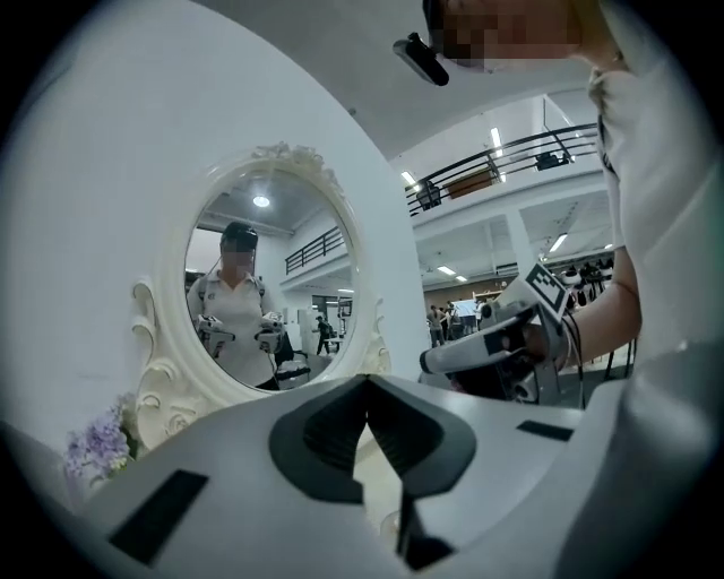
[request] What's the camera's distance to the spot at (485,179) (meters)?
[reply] 2.372
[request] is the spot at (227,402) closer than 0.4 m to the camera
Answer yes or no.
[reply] yes
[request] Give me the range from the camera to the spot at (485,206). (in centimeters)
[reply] 209.7
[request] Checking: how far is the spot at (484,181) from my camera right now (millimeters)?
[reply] 2277
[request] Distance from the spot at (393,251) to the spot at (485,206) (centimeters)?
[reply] 242.1
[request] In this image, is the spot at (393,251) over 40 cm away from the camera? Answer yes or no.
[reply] yes
